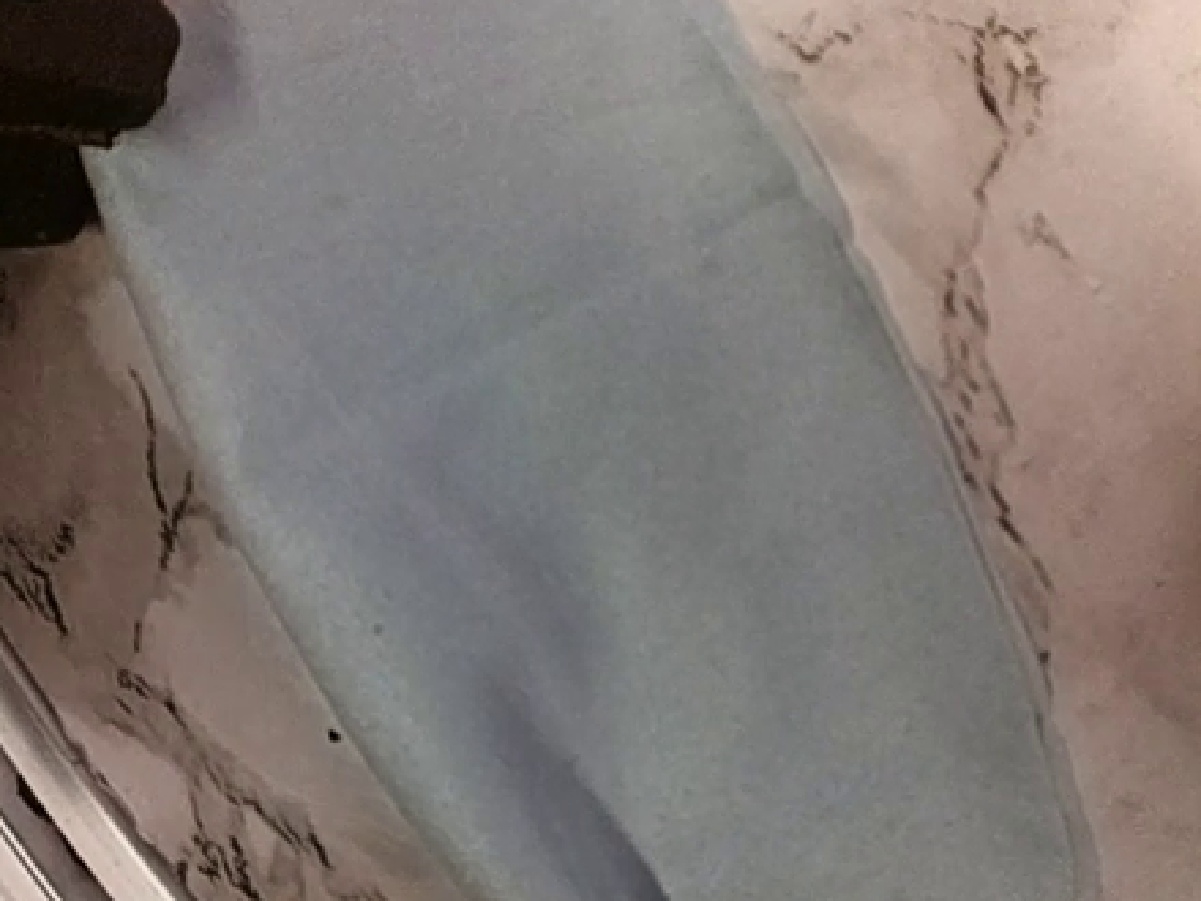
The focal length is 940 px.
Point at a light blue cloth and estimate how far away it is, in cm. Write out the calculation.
Location: (574, 457)
Edge pixels: (284, 616), (896, 352)
Span in the image = sqrt((896 - 284)^2 + (616 - 352)^2) = 667 px
Actual span: about 6.7 cm
Depth = focal length * actual span / span in the image = 940 * 6.7 / 667 = 9.4 cm
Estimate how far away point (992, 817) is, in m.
0.092
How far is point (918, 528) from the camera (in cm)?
8.9
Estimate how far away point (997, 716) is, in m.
0.091
